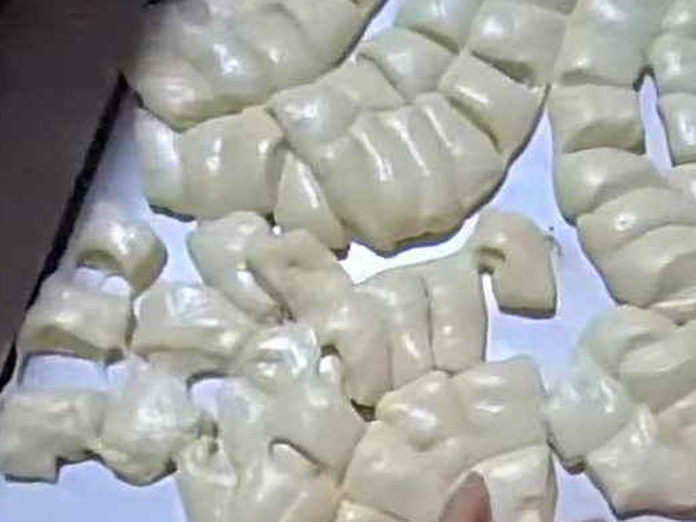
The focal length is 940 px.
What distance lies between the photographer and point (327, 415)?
0.393 meters

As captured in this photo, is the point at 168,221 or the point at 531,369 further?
the point at 168,221

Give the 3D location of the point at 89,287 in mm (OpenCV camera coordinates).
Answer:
(-111, 12, 440)

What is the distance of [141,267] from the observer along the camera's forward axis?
43.3 centimetres

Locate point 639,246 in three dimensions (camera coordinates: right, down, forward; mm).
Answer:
(128, -6, 400)

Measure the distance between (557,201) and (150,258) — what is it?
0.602 ft

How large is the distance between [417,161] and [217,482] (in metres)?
0.162

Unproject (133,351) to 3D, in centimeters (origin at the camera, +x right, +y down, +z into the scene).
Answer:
(-8.9, 3.9, 42.5)

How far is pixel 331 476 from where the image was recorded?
0.386 m

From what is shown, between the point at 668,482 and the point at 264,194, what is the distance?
216 millimetres

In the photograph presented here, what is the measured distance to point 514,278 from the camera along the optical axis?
1.360 ft

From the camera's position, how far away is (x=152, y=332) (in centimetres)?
42.7

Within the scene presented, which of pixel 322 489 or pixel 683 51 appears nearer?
pixel 322 489

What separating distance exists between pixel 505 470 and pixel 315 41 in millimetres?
221

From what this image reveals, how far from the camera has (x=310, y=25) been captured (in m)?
0.461

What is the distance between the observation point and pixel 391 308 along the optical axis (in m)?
0.408

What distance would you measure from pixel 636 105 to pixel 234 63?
0.622 ft

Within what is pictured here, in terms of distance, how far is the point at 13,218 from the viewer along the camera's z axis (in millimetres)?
523

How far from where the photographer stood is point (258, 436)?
1.304ft

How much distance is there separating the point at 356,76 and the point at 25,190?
0.641 feet

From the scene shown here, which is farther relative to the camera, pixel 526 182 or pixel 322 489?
pixel 526 182
